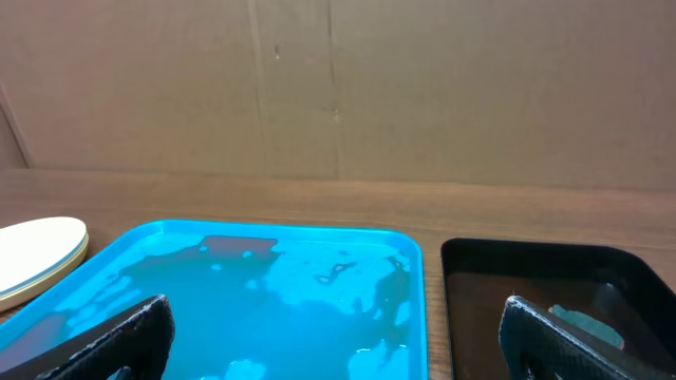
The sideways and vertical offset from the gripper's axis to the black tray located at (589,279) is 27 cm to the right and 16 cm down.
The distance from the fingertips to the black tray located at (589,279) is 38 cm.
